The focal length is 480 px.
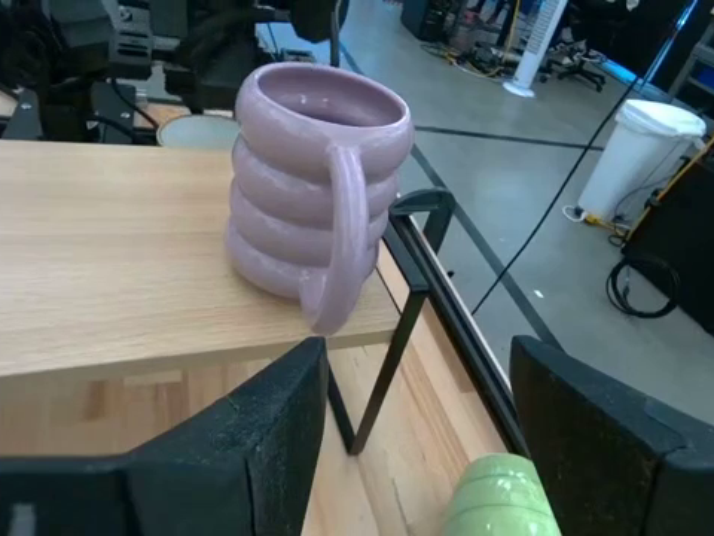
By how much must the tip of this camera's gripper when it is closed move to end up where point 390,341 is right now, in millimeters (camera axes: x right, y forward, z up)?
(4, 174, -24)

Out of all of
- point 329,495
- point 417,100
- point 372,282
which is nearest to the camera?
point 372,282

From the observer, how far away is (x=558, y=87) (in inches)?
178.18

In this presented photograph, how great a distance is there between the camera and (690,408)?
179.8 cm

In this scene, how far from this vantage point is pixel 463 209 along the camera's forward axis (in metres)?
2.455

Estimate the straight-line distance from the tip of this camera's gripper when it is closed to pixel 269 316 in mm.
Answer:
166

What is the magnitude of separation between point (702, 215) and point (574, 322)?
30.07 inches

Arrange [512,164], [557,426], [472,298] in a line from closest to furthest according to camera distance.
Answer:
[557,426] < [472,298] < [512,164]

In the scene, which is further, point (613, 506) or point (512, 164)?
point (512, 164)

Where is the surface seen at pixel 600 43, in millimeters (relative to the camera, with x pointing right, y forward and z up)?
(2400, 4612, 2207)

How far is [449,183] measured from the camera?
262.4cm

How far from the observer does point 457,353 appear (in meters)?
0.466

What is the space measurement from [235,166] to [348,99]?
7.2 cm

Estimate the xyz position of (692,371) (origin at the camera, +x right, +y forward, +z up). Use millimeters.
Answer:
(1425, 1964, -439)

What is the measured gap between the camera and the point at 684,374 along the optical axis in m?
1.947

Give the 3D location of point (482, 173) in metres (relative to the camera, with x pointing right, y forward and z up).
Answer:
(0.744, 2.812, 0.557)

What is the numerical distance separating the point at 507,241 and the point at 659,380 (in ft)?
2.896

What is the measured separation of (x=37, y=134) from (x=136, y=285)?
38.5 centimetres

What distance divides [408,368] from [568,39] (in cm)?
531.0

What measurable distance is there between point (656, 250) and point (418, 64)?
2.548 metres

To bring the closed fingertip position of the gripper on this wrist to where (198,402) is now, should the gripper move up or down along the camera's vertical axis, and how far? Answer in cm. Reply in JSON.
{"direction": "down", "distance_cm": 8.4}

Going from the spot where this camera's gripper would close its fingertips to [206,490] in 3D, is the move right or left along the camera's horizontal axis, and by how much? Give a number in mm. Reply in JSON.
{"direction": "left", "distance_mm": 30}

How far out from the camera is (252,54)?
1.361 ft

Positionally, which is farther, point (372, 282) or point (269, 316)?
point (372, 282)

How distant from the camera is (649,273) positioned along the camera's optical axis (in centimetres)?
234.9

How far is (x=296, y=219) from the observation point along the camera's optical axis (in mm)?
226

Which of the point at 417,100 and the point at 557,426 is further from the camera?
the point at 417,100
